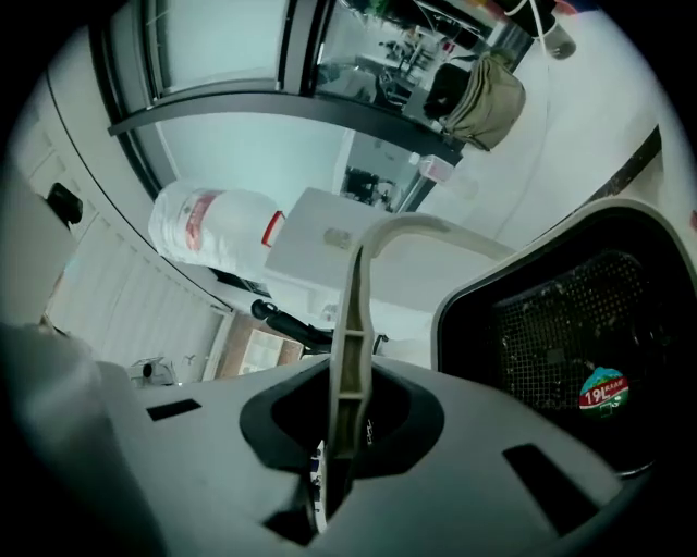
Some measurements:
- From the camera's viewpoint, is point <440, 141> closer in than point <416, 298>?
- No
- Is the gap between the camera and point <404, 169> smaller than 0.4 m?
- No
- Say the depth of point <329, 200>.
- It's roughly 0.423 m from the lens.
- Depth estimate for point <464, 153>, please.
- 0.442 m from the camera.
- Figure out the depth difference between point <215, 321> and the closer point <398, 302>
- I'd say 2.980 m.
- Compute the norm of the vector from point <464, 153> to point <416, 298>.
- My estimate is 0.578 m.
